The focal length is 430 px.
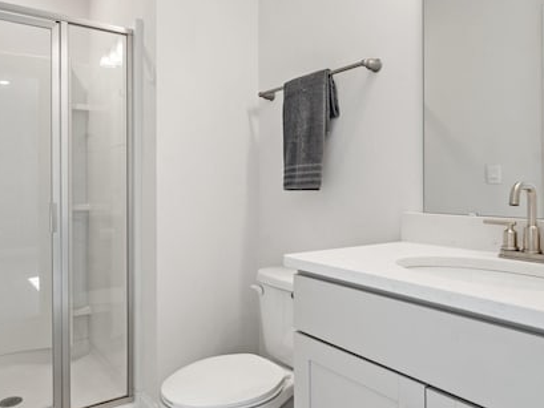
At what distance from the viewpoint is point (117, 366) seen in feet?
6.65

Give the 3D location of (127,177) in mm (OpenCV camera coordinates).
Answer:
(-713, -131, 2009)

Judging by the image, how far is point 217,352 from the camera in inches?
80.7

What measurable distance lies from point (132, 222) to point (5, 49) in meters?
0.95

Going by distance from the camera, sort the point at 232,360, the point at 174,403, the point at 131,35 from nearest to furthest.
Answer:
the point at 174,403, the point at 232,360, the point at 131,35

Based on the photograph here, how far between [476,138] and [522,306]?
0.77 meters

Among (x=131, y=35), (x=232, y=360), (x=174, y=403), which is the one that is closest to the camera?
(x=174, y=403)

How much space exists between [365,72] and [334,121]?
0.23 metres

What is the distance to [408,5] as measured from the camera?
153 cm

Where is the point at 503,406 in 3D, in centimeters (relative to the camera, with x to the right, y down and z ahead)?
(39, 34, 81)

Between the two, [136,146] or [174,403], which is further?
[136,146]

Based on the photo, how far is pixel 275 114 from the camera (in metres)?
2.09

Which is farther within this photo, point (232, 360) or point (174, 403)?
point (232, 360)

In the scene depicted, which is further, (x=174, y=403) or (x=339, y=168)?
(x=339, y=168)

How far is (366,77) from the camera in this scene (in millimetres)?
1658

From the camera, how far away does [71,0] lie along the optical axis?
2.63 meters

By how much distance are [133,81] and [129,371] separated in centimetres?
141

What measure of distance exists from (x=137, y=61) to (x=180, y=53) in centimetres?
24

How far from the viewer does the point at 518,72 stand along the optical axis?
1.30 m

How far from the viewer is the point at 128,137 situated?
2001 mm

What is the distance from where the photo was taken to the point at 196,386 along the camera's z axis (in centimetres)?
146

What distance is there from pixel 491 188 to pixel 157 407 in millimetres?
1576

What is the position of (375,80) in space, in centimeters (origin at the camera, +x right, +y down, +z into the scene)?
(38, -46, 163)
